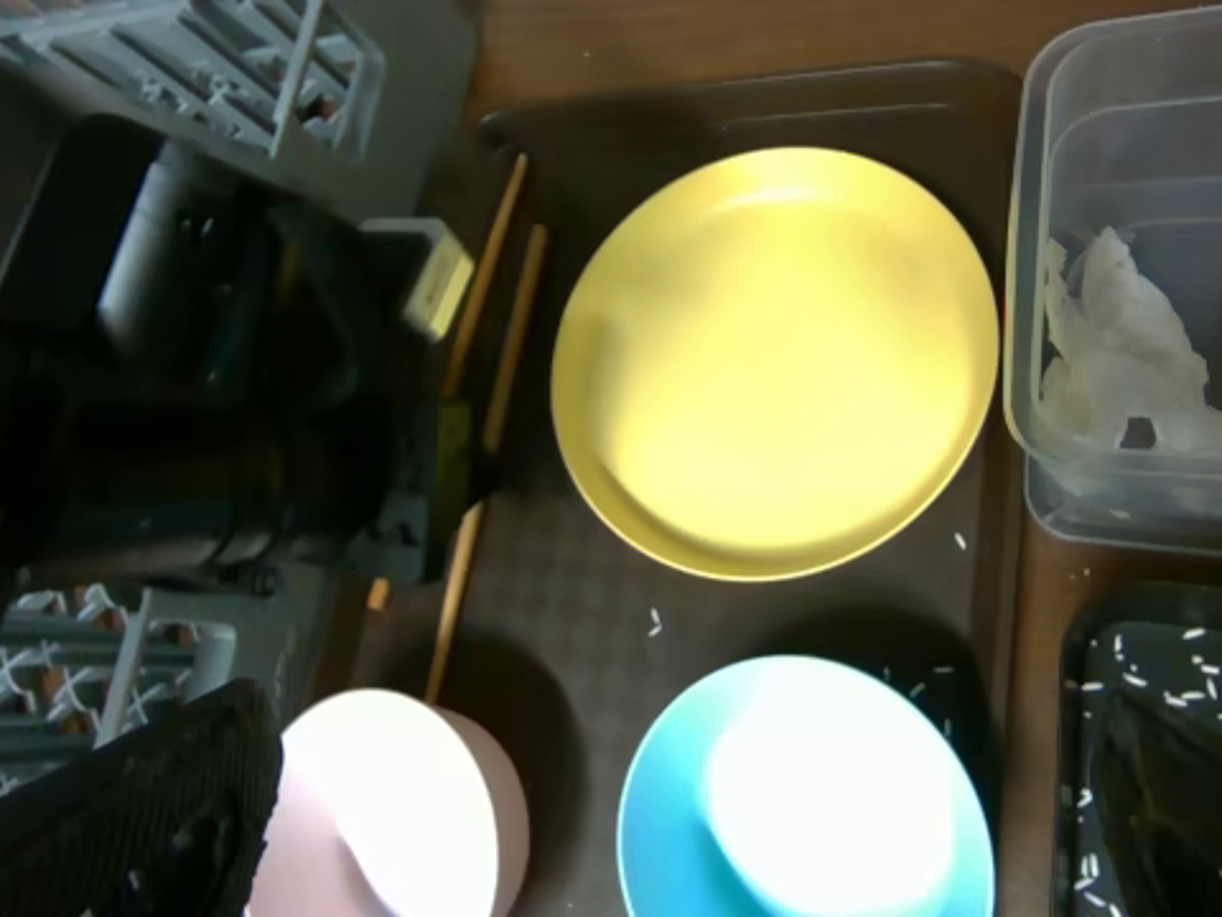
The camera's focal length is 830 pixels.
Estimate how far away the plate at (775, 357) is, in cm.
36.1
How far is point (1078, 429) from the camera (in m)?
0.280
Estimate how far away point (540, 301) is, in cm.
40.3
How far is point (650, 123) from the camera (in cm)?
40.8
